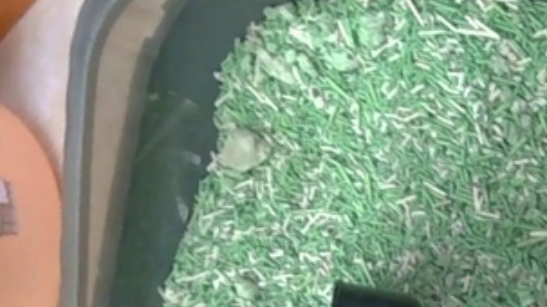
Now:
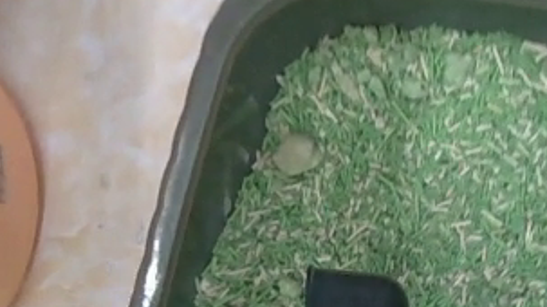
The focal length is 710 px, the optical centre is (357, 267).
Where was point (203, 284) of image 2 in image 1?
[167, 292]
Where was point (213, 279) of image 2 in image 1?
[176, 286]
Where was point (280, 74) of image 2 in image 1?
[217, 71]
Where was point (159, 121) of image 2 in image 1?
hidden
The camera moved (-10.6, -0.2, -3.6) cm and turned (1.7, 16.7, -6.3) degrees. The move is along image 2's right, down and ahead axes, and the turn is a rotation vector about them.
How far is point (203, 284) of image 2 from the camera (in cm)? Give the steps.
Same point in image 1: (167, 292)
Lens distortion: small
With the camera's turn undone = (167, 292) rotated by (-1.7, -16.7, 6.3) degrees = (-84, 282)
Shift in x = -84 − 203 = -287 px
Pixels from centre = -84 − 357 = -441 px
Depth = (focal length × move right − pixels from centre × move ahead) / shift = (710 × (-10.6) − (-441) × (-3.6)) / (-287) = (-7526 − 1587.6) / (-287) = -9113.6 / (-287) = 31.8 cm
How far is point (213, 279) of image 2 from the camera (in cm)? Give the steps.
Same point in image 1: (176, 286)
Lens distortion: small
With the camera's turn undone = (176, 286) rotated by (-1.7, -16.7, 6.3) degrees = (-72, 276)
Shift in x = -72 − 213 = -285 px
Pixels from centre = -72 − 357 = -429 px
Depth = (focal length × move right − pixels from centre × move ahead) / shift = (710 × (-10.6) − (-429) × (-3.6)) / (-285) = (-7526 − 1544.4) / (-285) = -9070.4 / (-285) = 31.8 cm
